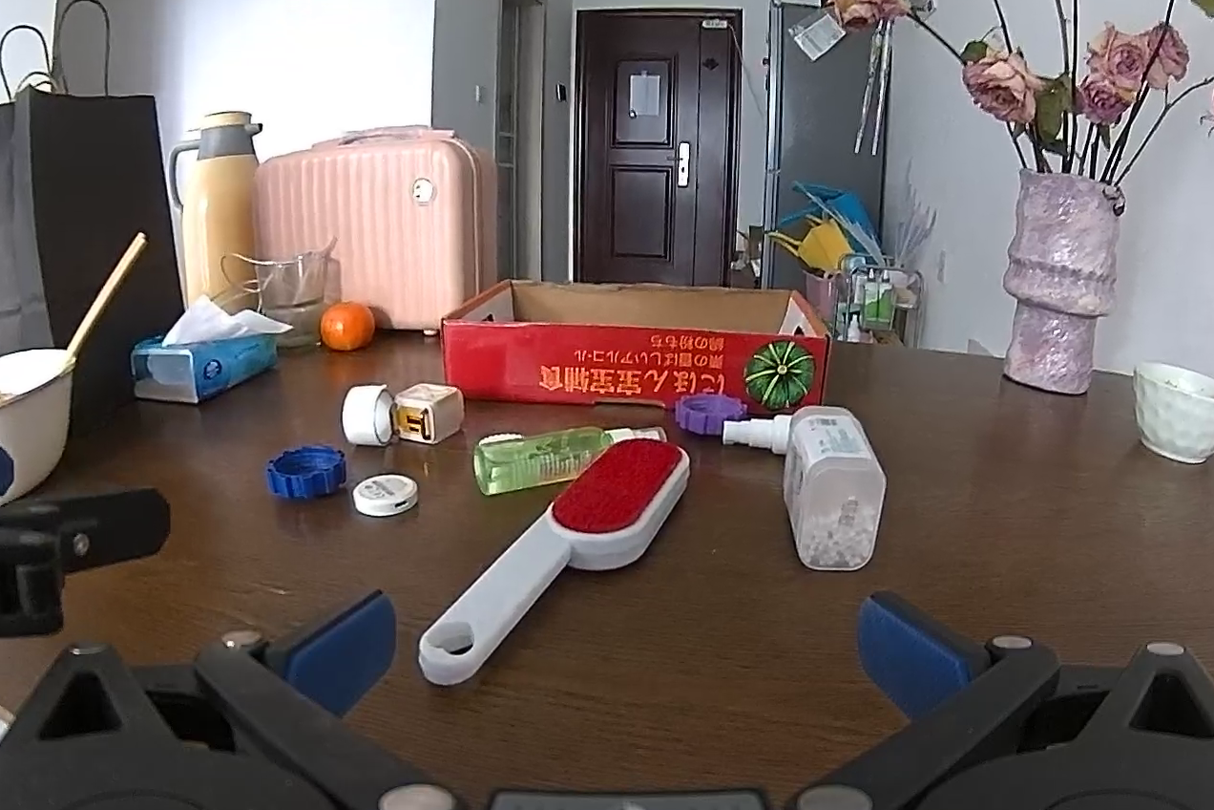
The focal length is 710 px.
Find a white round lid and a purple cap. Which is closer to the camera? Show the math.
White round lid: at (385, 495), depth ≈ 41.6 cm
Purple cap: at (706, 414), depth ≈ 53.3 cm
Compare the depths: 41.6 < 53.3
Answer: white round lid
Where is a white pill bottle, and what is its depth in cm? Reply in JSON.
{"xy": [833, 485], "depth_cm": 34.6}
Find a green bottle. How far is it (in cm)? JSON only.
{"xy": [542, 457], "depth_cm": 44.6}
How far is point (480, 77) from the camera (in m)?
3.256
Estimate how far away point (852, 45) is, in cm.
278.0
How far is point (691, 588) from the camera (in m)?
0.347
